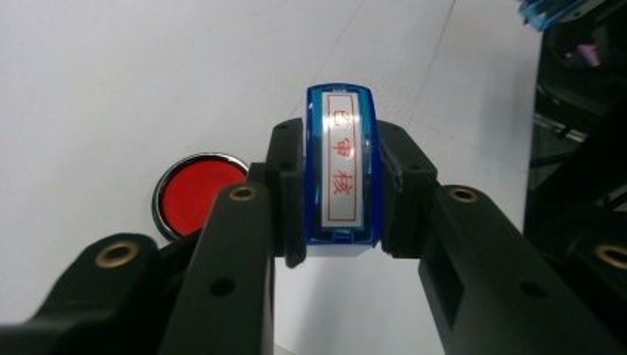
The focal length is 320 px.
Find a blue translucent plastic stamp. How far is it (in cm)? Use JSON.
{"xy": [342, 166], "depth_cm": 9.4}
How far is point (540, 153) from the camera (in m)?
1.10
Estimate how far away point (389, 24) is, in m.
0.33
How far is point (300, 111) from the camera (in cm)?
26.4
